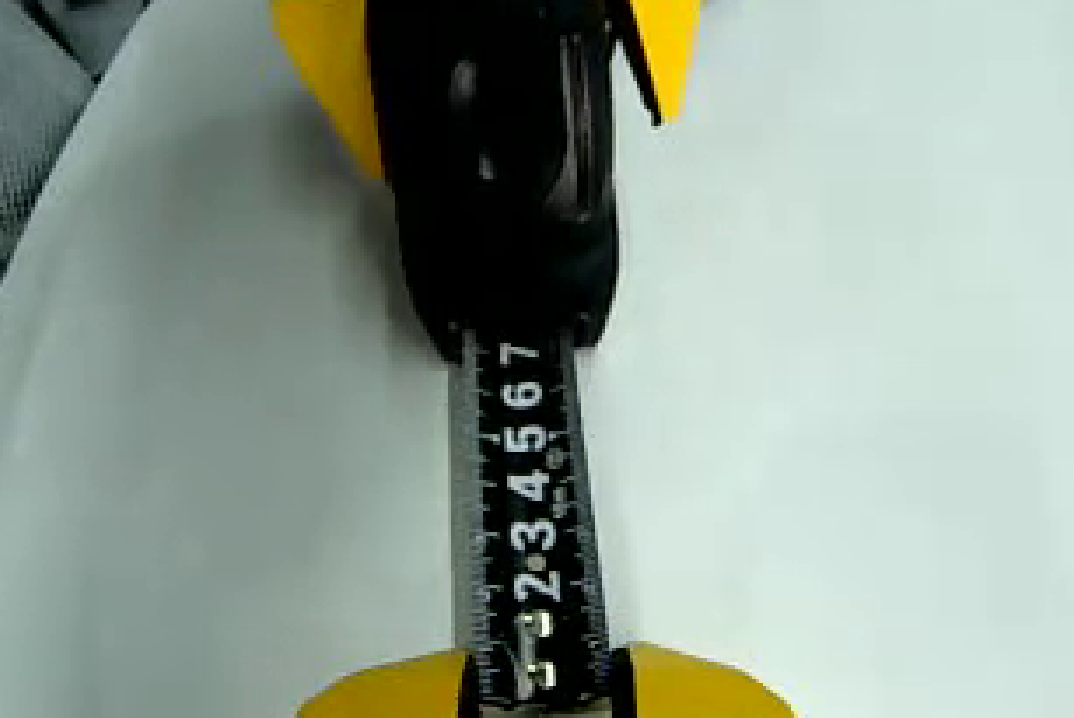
<question>Find the true width of the tape measure at x=533, y=618. (Unit: millimeters) Leave out the unit.</question>
<answer>24</answer>
<question>How far from the camera would you say the tape measure at x=533, y=618 is? (Unit: millimeters) Leave out the unit.</question>
<answer>121</answer>
